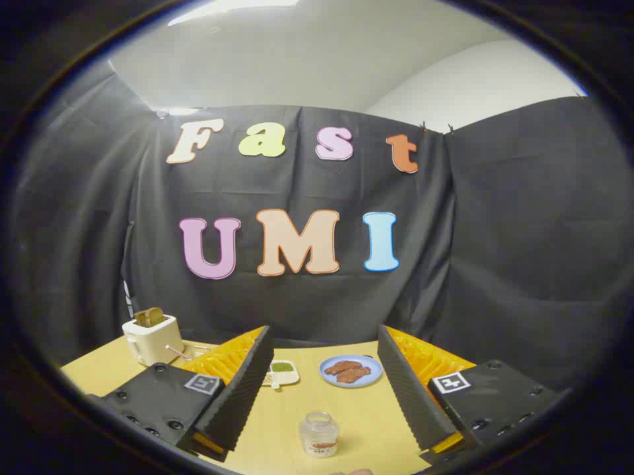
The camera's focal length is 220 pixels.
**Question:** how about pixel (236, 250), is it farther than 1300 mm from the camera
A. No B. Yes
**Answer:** A. No

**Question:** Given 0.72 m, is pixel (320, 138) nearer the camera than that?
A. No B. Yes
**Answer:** A. No

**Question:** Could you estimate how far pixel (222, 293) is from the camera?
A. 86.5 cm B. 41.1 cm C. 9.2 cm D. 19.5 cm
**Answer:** A. 86.5 cm

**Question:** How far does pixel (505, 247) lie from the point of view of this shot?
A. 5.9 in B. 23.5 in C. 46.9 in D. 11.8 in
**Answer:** B. 23.5 in

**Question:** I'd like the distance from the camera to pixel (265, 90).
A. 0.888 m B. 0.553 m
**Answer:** A. 0.888 m

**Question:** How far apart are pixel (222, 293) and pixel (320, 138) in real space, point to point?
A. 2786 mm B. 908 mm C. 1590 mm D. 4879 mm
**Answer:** B. 908 mm

